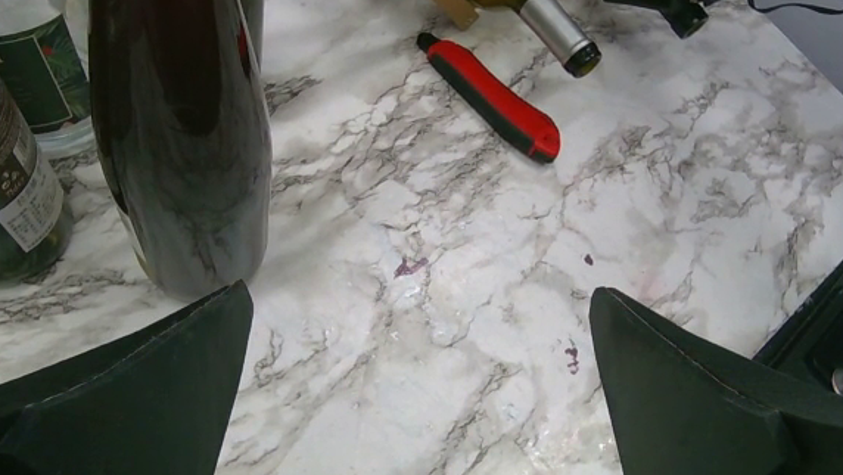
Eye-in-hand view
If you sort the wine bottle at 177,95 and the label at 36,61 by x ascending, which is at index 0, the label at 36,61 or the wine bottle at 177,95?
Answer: the label
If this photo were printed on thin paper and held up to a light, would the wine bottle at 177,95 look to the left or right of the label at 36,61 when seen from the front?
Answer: right
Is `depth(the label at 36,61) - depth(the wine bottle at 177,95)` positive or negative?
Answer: positive
